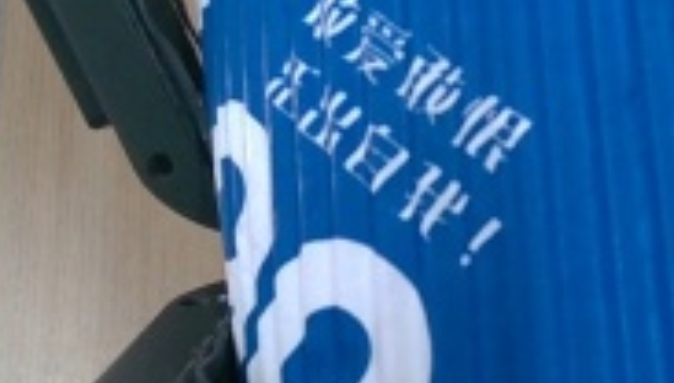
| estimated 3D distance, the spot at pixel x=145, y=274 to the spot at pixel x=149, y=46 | 11.0 cm |
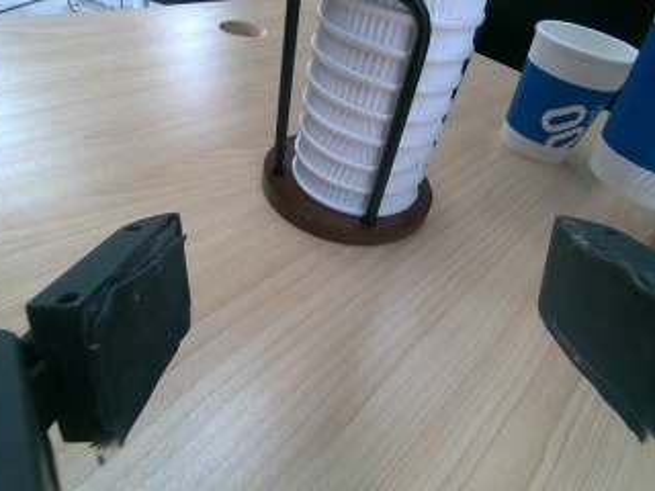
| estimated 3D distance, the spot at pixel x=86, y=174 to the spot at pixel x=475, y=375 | 23.2 cm |
